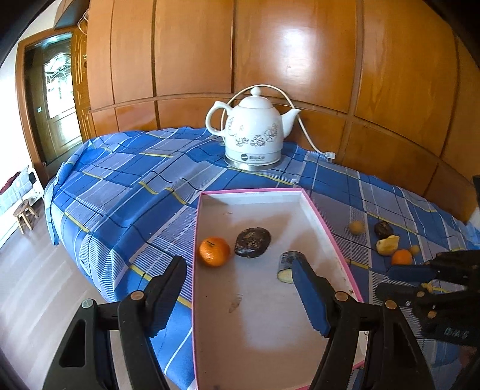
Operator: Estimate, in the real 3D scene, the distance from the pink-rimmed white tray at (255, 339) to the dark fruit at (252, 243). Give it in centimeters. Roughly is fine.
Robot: 12 cm
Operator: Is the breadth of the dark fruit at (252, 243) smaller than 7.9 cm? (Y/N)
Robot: Y
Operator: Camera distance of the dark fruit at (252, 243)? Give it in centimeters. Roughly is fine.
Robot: 23 cm
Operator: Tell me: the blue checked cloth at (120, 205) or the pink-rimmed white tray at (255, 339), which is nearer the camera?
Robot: The pink-rimmed white tray
